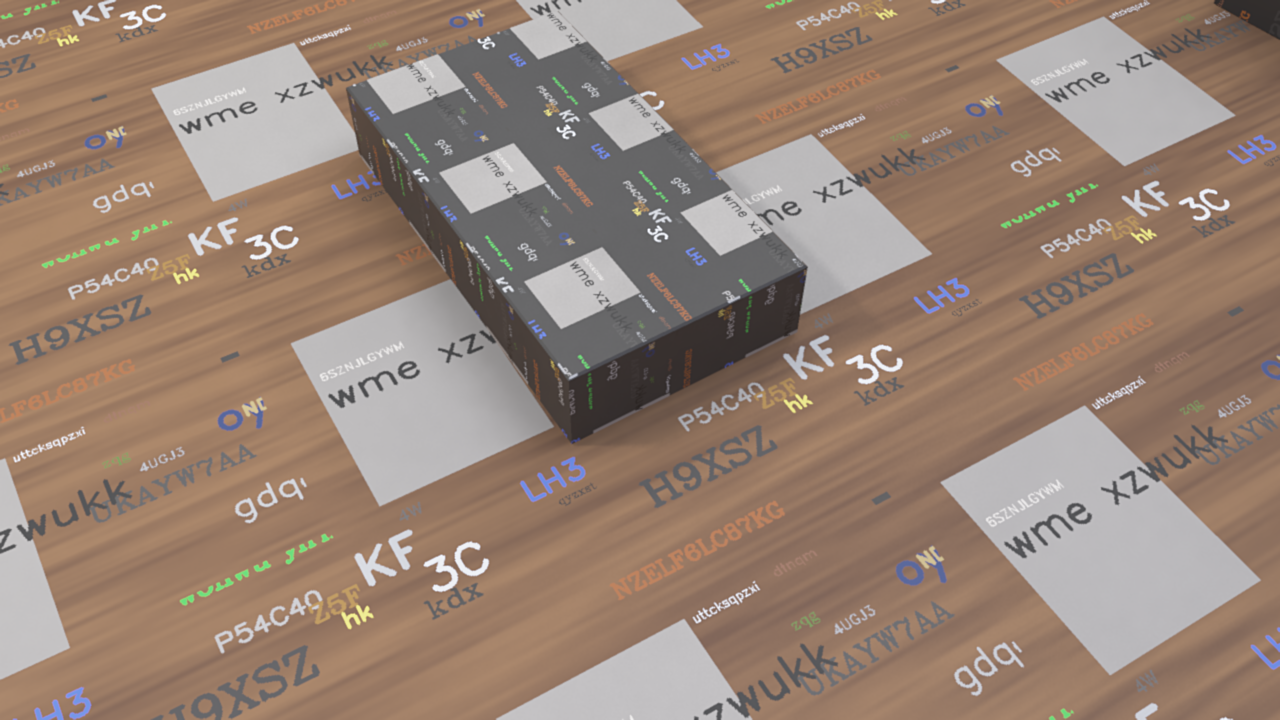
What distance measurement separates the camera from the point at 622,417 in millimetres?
444

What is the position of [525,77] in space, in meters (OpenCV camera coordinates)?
(-0.045, -0.110, 0.505)

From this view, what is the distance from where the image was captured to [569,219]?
0.456 metres

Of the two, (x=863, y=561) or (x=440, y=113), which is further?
(x=440, y=113)

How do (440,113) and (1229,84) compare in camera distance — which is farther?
(1229,84)

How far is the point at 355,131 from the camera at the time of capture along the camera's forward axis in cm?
51.7

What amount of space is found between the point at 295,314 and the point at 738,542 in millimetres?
184

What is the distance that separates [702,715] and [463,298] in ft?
0.600

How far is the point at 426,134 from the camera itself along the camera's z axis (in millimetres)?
483

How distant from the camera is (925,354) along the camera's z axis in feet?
1.527

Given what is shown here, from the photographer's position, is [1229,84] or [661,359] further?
[1229,84]

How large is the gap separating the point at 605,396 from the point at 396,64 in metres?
0.219

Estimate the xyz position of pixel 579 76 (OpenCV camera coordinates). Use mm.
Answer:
(-24, -111, 506)

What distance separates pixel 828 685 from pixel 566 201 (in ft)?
0.624

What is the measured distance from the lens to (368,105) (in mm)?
494

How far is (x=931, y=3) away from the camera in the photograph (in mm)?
600

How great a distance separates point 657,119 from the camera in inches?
19.31
